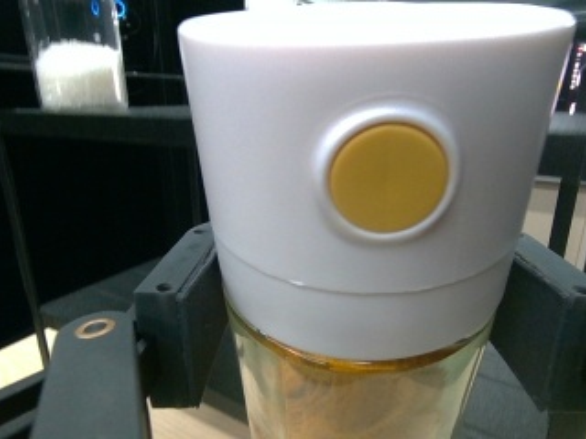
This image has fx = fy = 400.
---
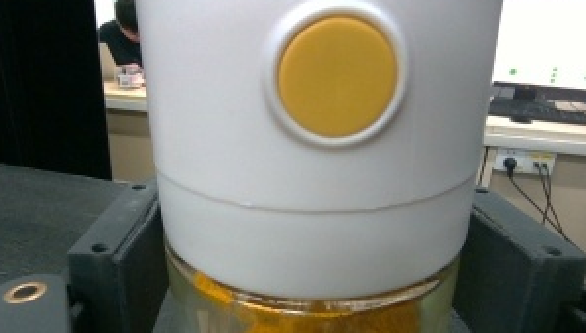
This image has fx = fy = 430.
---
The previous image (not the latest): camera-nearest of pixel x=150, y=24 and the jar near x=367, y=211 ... The jar near x=367, y=211.
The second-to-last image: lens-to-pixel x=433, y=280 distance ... 6.1 cm.
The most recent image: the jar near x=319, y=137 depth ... 5.6 cm.
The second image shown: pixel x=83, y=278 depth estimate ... 6.9 cm.
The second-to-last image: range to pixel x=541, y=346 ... 7.4 cm.
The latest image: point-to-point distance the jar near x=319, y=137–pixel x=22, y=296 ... 5.3 cm.
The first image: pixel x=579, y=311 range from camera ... 6.7 cm.
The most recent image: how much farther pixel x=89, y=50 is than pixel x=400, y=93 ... 131.8 cm.
